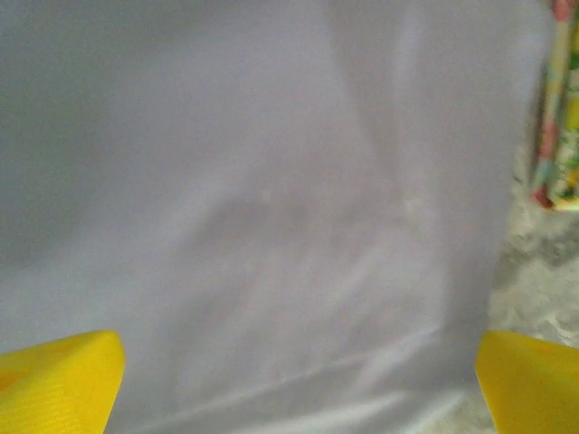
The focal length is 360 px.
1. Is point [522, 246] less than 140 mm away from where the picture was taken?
no
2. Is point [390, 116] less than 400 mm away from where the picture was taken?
yes
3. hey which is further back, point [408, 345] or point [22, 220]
point [408, 345]
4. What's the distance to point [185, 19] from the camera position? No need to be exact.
164 mm
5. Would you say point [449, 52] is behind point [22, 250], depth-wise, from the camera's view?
yes
